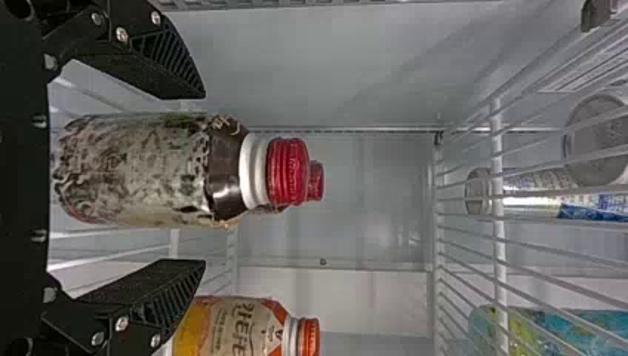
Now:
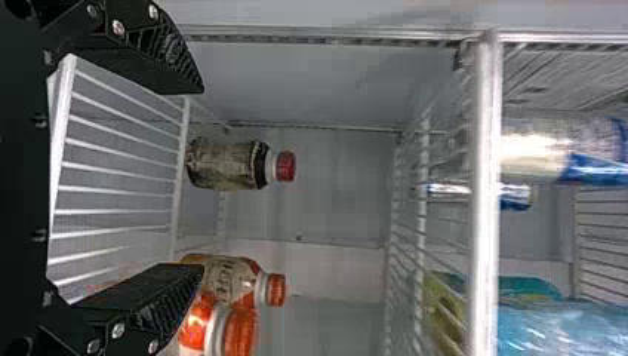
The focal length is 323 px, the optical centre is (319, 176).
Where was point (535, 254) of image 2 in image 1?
[609, 269]
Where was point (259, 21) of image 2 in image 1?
out of view
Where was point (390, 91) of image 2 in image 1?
[449, 77]
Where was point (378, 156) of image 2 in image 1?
[412, 161]
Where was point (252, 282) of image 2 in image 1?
[278, 334]
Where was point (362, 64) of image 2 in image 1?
[428, 36]
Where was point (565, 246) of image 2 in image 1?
out of view
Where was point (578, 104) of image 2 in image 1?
out of view
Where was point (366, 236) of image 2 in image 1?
[403, 257]
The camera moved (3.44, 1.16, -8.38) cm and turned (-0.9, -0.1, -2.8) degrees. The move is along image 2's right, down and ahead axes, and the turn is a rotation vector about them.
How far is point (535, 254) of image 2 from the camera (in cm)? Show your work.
Same point in image 1: (609, 269)
Lens distortion: small
Without the rotation = (609, 269) rotated by (0.9, 0.1, 2.8) degrees = (604, 278)
Disparity in x = 604 - 535 = 69 px
Pixels from centre = 604 - 319 = 285 px
Depth = (focal length · move right - pixels from centre · move ahead) / disparity = (323 · 3.44 - 285 · (-8.38)) / 69 = (1111.12 - (-2388.3)) / 69 = 3499.42 / 69 = 50.7 cm
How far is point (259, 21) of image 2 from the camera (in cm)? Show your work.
Same point in image 1: out of view, so can't triangulate
Estimated depth ≈ 23.1 cm
